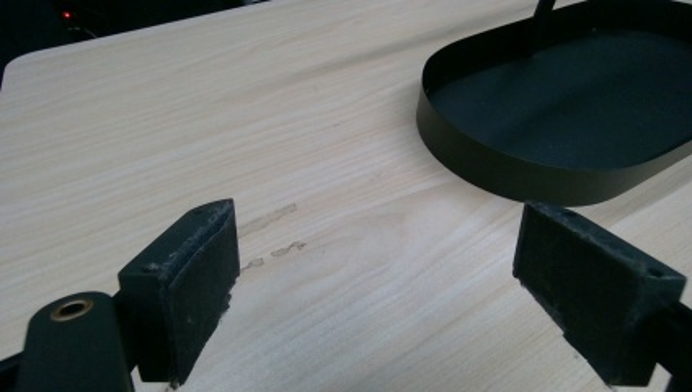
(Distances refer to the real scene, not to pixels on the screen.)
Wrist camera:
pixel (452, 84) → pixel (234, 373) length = 0.25 m
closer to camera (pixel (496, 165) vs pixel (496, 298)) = pixel (496, 298)
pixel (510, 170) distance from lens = 0.20 m
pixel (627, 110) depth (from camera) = 0.26 m
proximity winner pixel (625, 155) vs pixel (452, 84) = pixel (625, 155)
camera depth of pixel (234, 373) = 0.15 m
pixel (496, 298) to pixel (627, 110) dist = 0.20 m
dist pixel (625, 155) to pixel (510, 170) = 0.09 m
